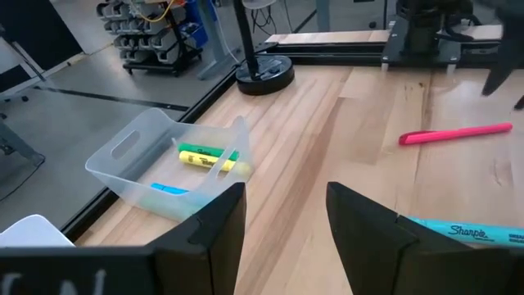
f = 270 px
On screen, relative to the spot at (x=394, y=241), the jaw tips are higher.
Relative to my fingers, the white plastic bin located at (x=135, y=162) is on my left.
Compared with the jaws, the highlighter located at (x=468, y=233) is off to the right.
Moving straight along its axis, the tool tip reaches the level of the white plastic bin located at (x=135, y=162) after 29.7 cm.
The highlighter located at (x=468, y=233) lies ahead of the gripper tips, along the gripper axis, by 11.2 cm.
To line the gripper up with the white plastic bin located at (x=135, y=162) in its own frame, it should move 22.0 cm to the left and 11.0 cm down.
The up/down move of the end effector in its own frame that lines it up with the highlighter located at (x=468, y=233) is 10.4 cm down.
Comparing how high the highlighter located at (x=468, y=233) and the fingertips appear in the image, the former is lower.
